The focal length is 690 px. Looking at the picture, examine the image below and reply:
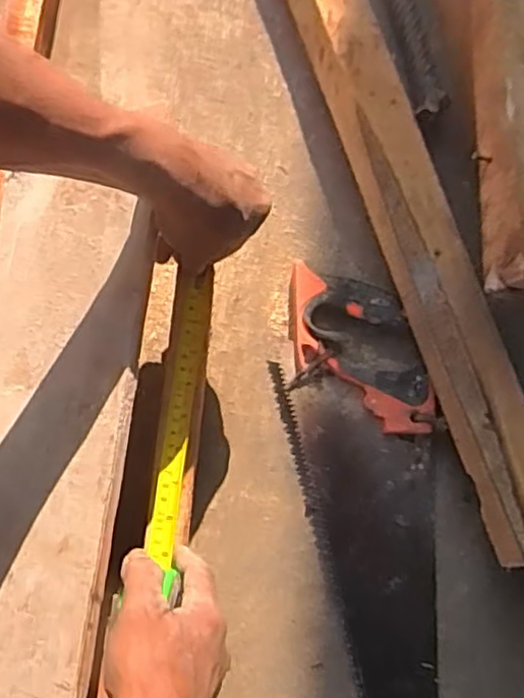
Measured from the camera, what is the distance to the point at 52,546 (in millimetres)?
424

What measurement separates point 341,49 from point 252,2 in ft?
0.41

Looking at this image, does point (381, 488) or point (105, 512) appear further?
point (381, 488)

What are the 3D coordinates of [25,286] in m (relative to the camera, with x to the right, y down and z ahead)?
(-0.176, -0.046, 0.504)

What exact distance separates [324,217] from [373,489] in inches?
9.56

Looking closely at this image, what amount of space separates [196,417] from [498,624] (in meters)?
0.29

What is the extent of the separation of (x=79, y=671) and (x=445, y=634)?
0.30 metres

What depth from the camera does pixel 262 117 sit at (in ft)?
2.16

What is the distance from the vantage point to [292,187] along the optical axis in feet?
2.10

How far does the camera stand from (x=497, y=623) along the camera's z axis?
1.816 ft

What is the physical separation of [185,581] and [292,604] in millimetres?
151

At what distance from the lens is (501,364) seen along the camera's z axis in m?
0.56

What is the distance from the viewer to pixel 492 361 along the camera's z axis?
0.56m

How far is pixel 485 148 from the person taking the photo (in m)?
0.54

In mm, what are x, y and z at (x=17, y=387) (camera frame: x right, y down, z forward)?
(-176, 28, 483)

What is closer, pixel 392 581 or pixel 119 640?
pixel 119 640

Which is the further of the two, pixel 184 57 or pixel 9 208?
pixel 184 57

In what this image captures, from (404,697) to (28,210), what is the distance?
47.3cm

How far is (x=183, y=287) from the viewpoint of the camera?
54.1cm

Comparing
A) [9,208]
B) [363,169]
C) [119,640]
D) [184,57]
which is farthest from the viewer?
[184,57]

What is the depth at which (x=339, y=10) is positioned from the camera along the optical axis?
25.01 inches

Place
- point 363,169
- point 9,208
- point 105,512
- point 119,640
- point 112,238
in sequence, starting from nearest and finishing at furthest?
1. point 119,640
2. point 105,512
3. point 112,238
4. point 9,208
5. point 363,169

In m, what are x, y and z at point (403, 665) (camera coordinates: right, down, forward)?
(0.108, 0.245, 0.534)
